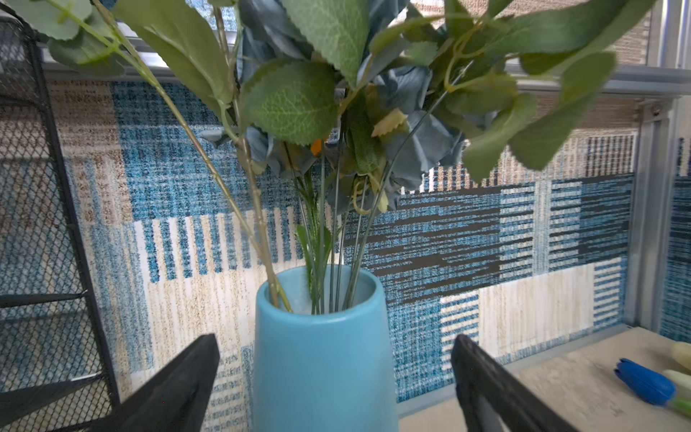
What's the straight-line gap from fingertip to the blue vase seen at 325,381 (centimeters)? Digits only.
2.5
